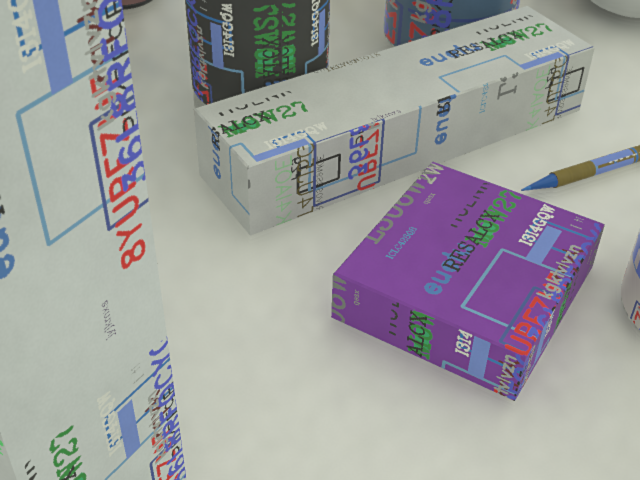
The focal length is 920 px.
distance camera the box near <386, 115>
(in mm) Close to 404 mm.
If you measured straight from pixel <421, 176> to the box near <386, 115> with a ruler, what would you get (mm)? Somewhere around 33 mm.
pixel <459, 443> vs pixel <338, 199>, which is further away The farther one is pixel <338, 199>.
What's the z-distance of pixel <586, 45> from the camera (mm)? The camera is 453 mm from pixel <586, 45>.
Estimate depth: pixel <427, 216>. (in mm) That's 373 mm.
